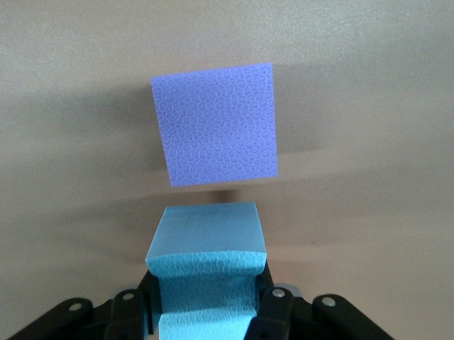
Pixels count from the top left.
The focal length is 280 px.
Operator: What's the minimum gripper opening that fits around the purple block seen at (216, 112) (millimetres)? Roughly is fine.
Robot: 60 millimeters
